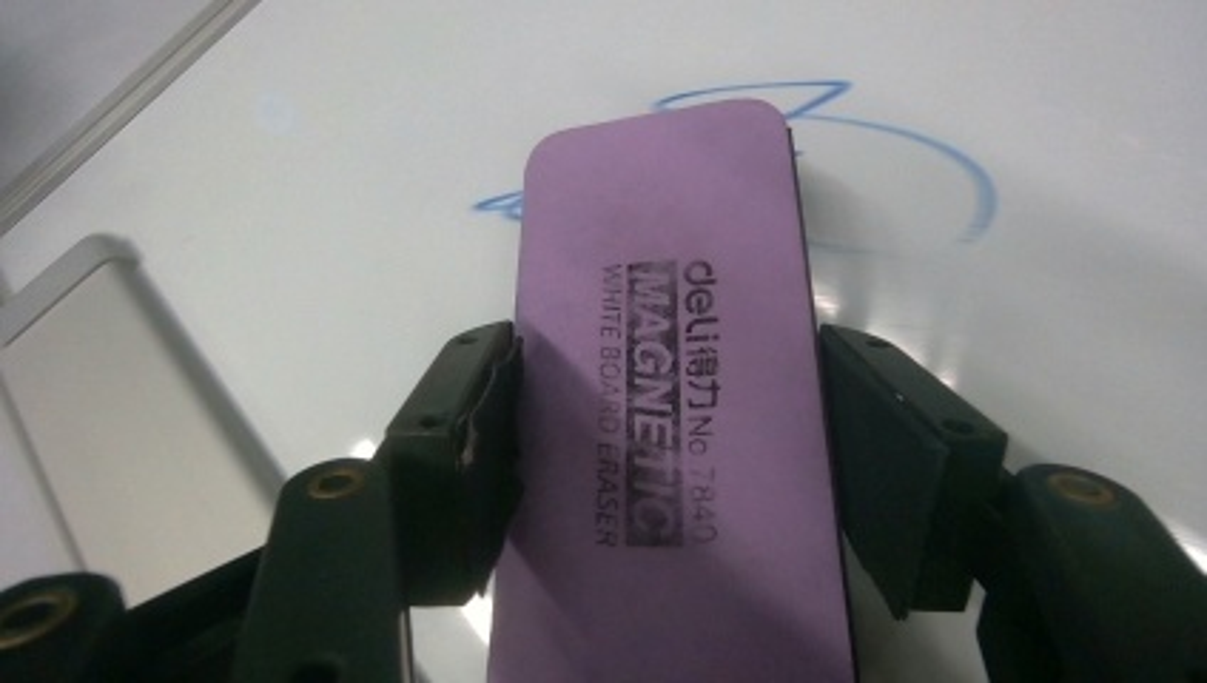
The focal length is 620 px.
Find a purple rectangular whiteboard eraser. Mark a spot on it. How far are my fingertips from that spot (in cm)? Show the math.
Where the fingertips would meet: at (651, 377), depth ≈ 11.2 cm
Purple rectangular whiteboard eraser: at (667, 576), depth ≈ 7.8 cm
Ahead = object depth − fingertip depth = 7.8 − 11.2 = -3.4 cm
Right of the fingertips ≈ -0.1 cm
Down from the fingertips ≈ 2.3 cm
Total distance = √(ahead² + right² + down²) = √((-3.4)² + (-0.1)² + 2.3²) = 4.1 cm
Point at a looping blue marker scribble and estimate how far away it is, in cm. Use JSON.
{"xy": [826, 92], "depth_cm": 14.3}
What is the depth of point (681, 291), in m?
0.090
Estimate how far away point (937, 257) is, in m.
0.122
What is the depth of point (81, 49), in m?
0.255
